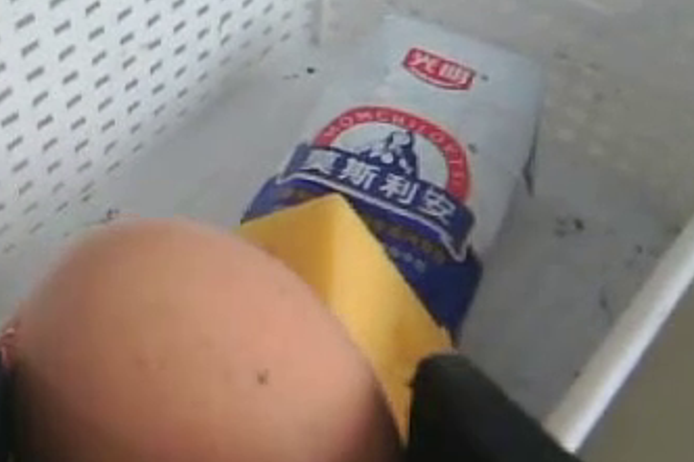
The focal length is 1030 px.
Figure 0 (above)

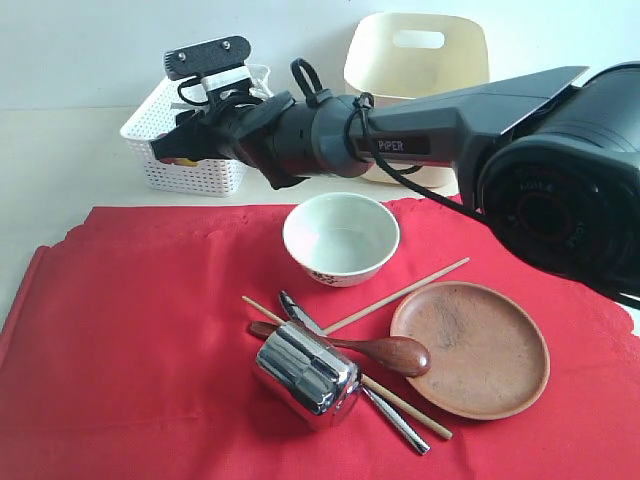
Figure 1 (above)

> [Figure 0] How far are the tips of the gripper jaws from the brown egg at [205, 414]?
0.9in
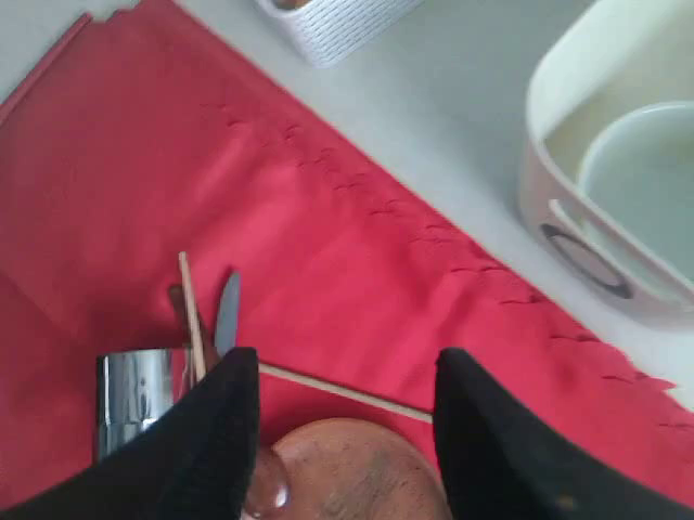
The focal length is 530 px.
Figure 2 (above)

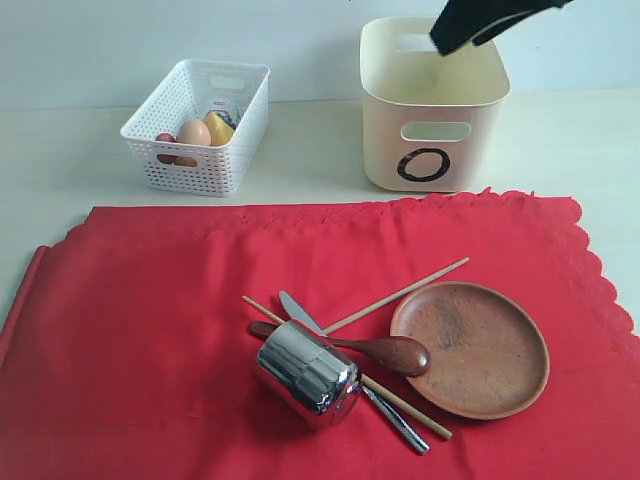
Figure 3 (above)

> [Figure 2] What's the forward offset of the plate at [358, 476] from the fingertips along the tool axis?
7.0in
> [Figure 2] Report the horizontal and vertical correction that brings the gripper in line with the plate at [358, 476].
0.4in to the right, then 7.9in down
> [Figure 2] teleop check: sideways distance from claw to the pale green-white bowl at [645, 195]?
8.3in to the right
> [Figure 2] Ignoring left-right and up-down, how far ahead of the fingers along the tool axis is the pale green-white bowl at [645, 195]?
10.1in
